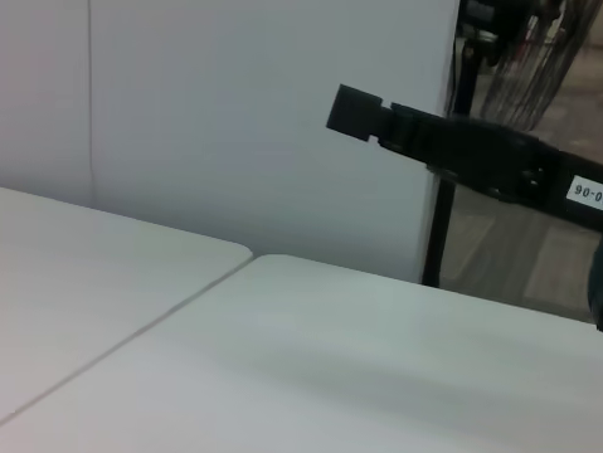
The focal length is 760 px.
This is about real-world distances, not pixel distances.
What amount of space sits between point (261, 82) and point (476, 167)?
16.32 inches

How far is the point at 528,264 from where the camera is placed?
293.6cm

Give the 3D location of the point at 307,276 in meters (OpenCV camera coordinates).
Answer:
(0.006, 0.047, 0.717)

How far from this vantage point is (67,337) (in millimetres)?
558

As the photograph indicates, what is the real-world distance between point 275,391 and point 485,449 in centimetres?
13.9

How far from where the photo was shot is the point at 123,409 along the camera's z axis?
0.476 m

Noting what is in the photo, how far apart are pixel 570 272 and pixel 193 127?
237.8 centimetres

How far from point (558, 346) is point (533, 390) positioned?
0.085 meters

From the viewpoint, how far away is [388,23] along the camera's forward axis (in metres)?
0.707

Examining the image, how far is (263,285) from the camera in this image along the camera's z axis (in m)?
0.684

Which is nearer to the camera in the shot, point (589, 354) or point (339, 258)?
point (589, 354)

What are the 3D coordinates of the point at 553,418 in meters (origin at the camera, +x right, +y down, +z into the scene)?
(0.167, 0.128, 0.515)

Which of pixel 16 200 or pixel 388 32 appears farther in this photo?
pixel 16 200

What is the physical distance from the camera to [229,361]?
21.48 inches

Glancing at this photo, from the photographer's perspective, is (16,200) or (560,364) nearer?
(560,364)

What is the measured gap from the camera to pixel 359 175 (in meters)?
0.758

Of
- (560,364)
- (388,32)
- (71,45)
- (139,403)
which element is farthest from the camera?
(71,45)

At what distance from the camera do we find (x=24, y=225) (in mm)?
772

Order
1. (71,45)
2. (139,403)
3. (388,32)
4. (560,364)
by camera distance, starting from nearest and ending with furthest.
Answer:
(139,403) → (560,364) → (388,32) → (71,45)

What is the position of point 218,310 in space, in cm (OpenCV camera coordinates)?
(-6.8, 6.9, 62.7)

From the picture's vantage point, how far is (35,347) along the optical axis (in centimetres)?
54.1

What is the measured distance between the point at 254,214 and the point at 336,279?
0.139 meters

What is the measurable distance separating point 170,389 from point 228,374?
4.4cm
